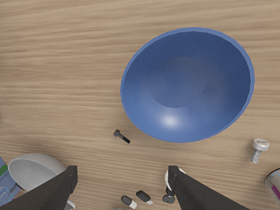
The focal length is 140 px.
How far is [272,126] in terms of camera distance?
198 millimetres

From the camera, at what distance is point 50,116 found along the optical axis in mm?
233

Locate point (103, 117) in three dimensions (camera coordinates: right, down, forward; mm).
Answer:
(-61, 21, 221)

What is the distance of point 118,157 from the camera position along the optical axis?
0.260 metres

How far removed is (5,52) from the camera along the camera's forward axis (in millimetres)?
184

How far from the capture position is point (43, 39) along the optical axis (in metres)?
0.171

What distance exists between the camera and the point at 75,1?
0.489ft

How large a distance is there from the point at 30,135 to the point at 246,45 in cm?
36.4

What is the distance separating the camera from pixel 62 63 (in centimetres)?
18.4

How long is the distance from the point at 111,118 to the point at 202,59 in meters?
0.143

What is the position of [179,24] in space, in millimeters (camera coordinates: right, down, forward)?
(39, -82, 153)

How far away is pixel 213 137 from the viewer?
21.6cm

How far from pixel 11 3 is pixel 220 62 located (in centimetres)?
24.6

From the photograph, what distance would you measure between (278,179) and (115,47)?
0.914 feet

